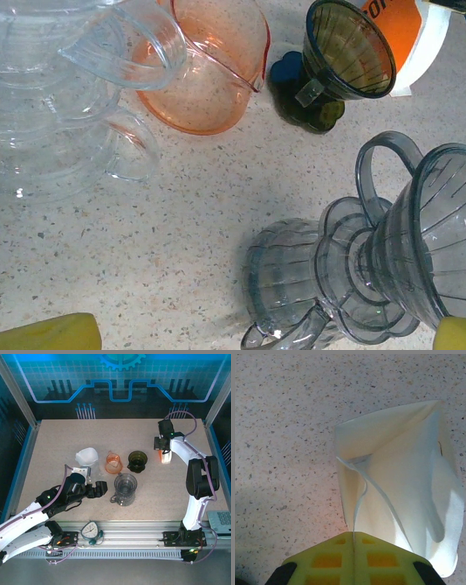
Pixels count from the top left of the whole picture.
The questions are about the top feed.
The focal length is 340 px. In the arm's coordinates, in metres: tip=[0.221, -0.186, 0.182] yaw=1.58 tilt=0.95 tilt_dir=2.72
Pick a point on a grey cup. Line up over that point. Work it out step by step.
Grey cup: at (287, 275)
Going straight down, the gripper lands at: (142, 334)
Gap right in the picture: about 0.081 m
Gap up in the picture: about 0.038 m
Picture right, in the arm's axes = (cos(yaw), sin(yaw)) = (cos(1.58), sin(1.58)) = (-0.009, 1.000)
Picture up, in the arm's axes = (-sin(yaw), cos(yaw)) = (-1.000, -0.009)
Move = gap right * picture right + gap up * picture up = 0.081 * (-0.009, 1.000) + 0.038 * (-1.000, -0.009) = (-0.039, 0.081) m
New position = tip + move = (0.221, -0.186) + (-0.039, 0.081) = (0.182, -0.105) m
Length of the move = sqrt((-0.039)^2 + 0.081^2) = 0.090 m
Lined up before moving (within 0.02 m)? 0.090 >= 0.02, so no
